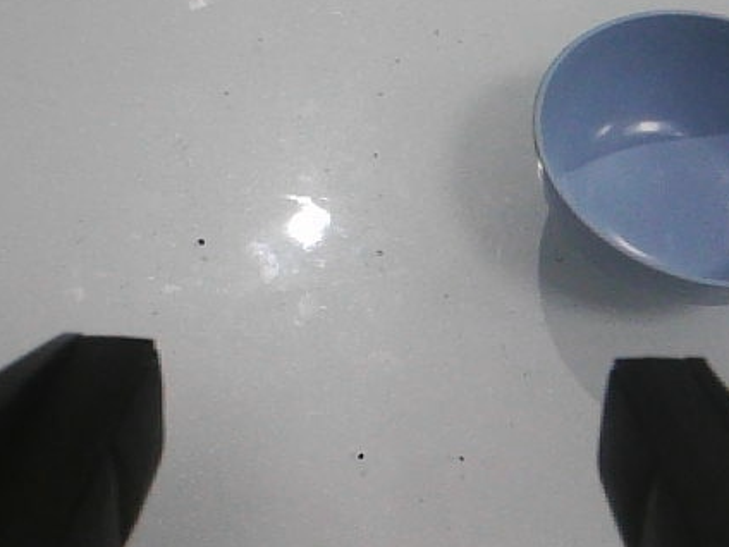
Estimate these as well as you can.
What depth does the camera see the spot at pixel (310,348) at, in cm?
34.6 centimeters from the camera.

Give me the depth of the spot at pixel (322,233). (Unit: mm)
The camera is 370 millimeters from the spot at pixel (322,233).

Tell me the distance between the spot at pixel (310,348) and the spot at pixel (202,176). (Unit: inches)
About 3.9 inches, straight-line.

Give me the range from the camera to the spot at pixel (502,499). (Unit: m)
Its depth is about 0.318 meters.

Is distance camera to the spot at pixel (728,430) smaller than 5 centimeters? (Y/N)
N

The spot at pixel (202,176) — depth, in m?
It's about 0.385 meters away.

